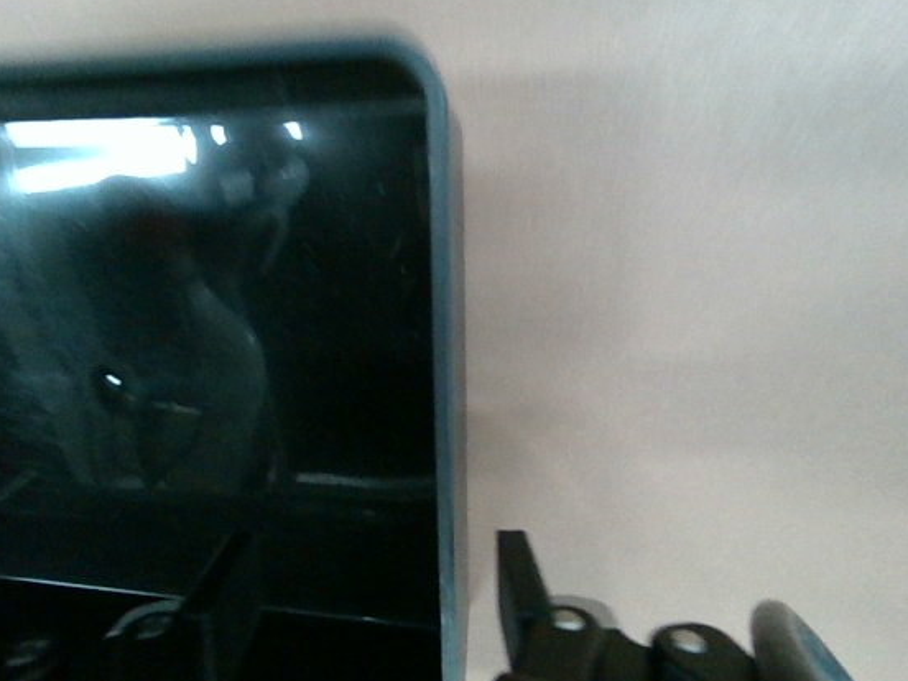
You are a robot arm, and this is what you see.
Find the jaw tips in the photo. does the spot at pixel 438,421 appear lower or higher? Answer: higher
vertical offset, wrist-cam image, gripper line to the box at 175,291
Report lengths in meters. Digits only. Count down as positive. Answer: -0.063
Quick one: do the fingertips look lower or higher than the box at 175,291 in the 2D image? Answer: lower
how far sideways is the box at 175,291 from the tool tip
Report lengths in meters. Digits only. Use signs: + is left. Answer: +0.085
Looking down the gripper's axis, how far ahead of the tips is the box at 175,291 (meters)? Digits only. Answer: 0.097
